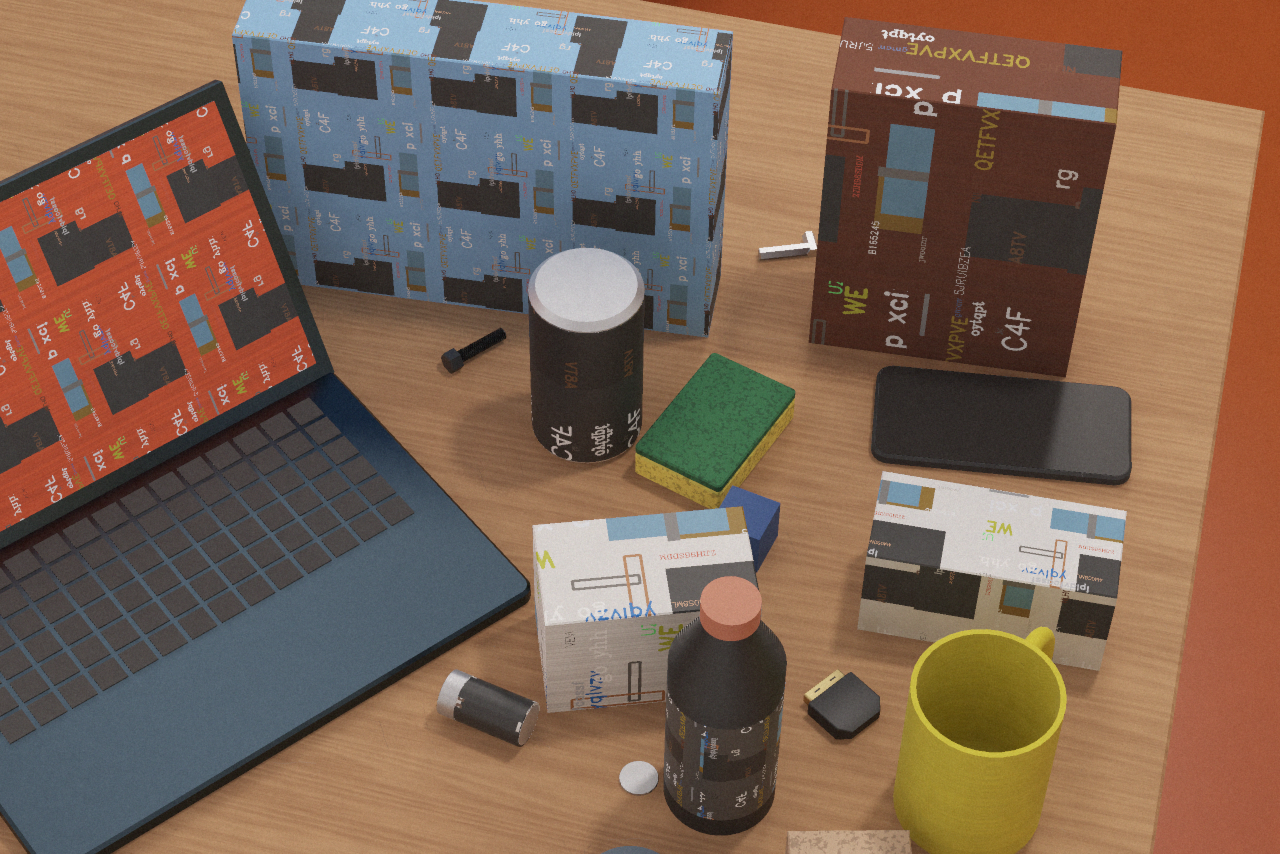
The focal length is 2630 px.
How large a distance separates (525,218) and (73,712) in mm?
396

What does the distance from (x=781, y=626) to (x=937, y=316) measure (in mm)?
230

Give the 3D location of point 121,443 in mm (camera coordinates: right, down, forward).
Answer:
(-300, 10, 1521)

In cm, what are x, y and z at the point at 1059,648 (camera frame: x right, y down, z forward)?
(23.2, 12.3, 145.4)

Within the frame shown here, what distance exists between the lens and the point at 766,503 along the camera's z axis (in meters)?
1.500

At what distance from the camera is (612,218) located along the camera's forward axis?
155.9 centimetres

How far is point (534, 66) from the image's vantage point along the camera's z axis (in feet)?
4.868

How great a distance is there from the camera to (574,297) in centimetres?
147.7

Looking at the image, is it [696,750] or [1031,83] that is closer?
[696,750]

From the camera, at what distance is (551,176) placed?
5.057 ft

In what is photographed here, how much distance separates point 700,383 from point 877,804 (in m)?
0.294

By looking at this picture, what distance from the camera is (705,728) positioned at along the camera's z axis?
1318 mm

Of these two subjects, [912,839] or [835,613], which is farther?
[835,613]

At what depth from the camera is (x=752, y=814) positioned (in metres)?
1.384

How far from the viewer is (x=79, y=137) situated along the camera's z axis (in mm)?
1735

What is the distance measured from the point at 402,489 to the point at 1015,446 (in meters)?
0.363
